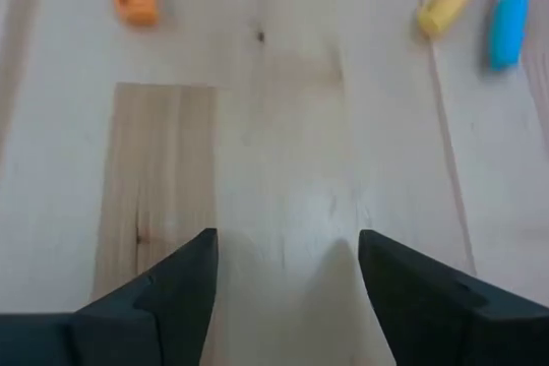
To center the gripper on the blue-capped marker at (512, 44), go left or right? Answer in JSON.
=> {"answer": "right"}
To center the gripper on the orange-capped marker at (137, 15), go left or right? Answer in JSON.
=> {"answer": "left"}
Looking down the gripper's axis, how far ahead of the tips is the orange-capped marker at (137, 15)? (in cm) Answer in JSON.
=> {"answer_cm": 4.7}
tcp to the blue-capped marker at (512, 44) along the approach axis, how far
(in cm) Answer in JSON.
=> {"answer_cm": 5.6}
